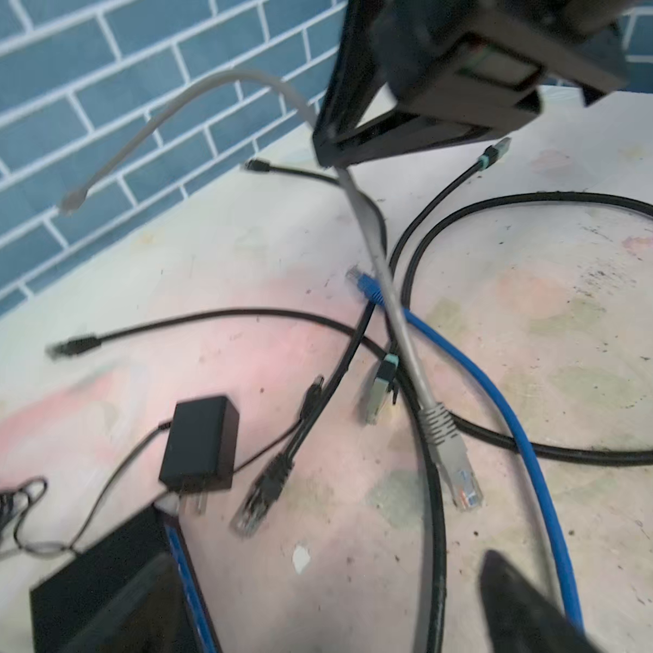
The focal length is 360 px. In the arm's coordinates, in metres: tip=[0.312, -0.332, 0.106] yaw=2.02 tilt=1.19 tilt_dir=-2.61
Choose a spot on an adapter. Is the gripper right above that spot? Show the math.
Adapter: pixel (203, 433)
Spot straight below the gripper: (362, 625)
Error right in the image ~ -0.086 m
Error up in the image ~ 0.088 m
Image right, in the arm's axes = (cos(yaw), sin(yaw)) = (cos(2.02), sin(2.02)) = (-0.434, 0.901)
Image up, in the arm's axes = (-sin(yaw), cos(yaw)) = (-0.901, -0.434)
Move = error right * image right + error up * image up = -0.086 * (-0.434, 0.901) + 0.088 * (-0.901, -0.434) = (-0.042, -0.116) m
New position = tip + move = (0.312, -0.332) + (-0.042, -0.116) = (0.270, -0.448) m
Distance to move = sqrt((-0.042)**2 + (-0.116)**2) = 0.123 m
Lined up (within 0.02 m)? 0.123 >= 0.02, so no
